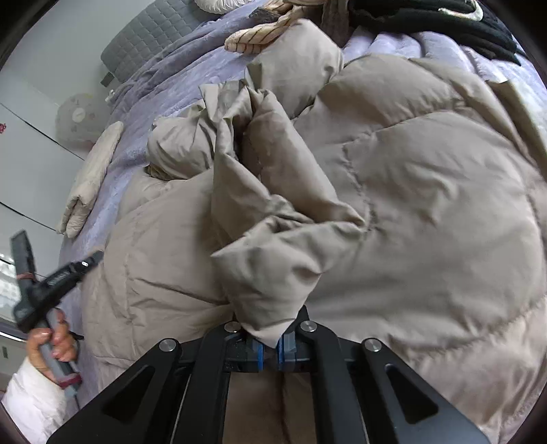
**Question:** How far back from the lens is the spot at pixel [384, 211] (inches)?
**Answer:** 4.2 in

**Question:** The spot at pixel [319, 193] — depth (inches)?
**Answer:** 3.4 in

**Question:** How far away from the viewer does the spot at pixel [431, 305] sit (inches)?
**Answer:** 3.1 in

